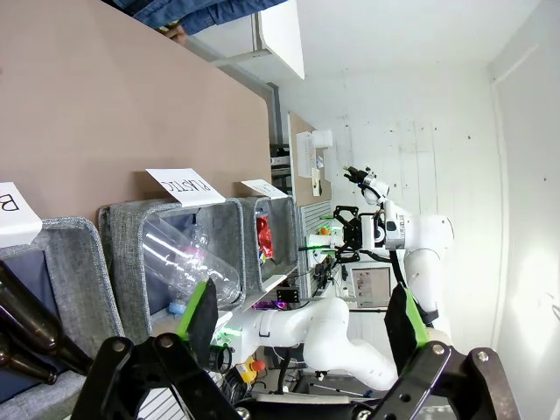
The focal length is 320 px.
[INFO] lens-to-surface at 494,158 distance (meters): 2.1
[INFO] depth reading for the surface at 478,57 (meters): 1.9
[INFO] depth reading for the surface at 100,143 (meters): 0.4
